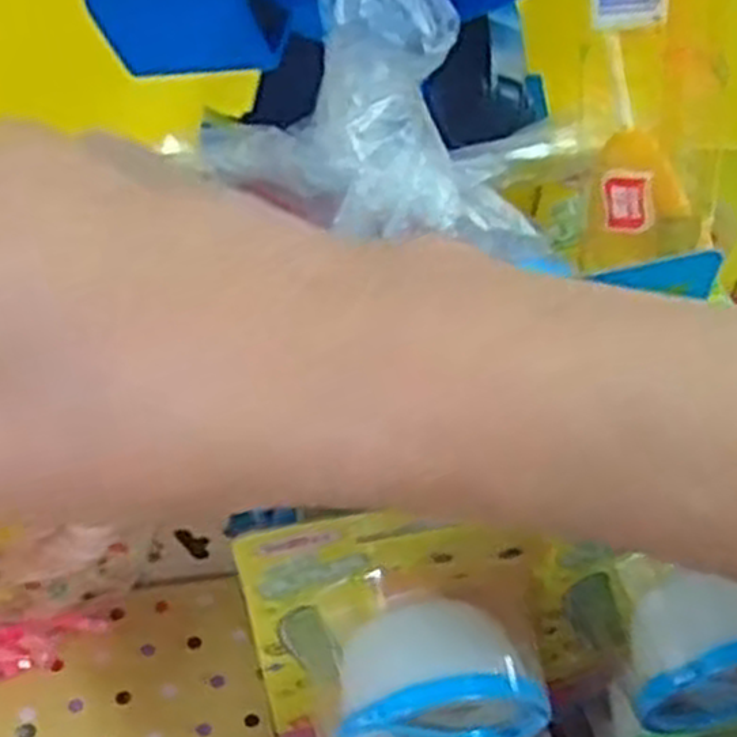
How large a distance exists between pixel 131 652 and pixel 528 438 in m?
0.234

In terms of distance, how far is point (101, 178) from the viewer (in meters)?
0.193

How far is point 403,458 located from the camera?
169 mm

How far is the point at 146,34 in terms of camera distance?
27.2 cm

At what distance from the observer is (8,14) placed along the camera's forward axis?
0.261 meters

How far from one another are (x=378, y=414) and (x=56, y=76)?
0.154 metres

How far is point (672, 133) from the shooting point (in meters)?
0.287

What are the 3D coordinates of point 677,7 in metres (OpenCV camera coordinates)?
(0.076, -0.088, 0.275)

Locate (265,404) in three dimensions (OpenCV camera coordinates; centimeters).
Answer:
(-1.6, 0.6, 17.0)

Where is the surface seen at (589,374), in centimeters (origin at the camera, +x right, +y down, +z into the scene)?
(3.4, 0.1, 16.7)

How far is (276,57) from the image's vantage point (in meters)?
0.282

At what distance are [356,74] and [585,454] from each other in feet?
0.370

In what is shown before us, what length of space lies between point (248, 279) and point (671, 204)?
0.153 meters

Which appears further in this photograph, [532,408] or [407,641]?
[407,641]

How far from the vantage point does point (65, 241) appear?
0.181 meters

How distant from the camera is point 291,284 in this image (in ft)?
0.582

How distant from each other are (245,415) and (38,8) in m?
0.143

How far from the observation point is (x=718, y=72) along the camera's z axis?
0.933ft

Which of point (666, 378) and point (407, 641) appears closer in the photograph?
point (666, 378)

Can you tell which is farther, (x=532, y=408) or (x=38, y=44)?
(x=38, y=44)
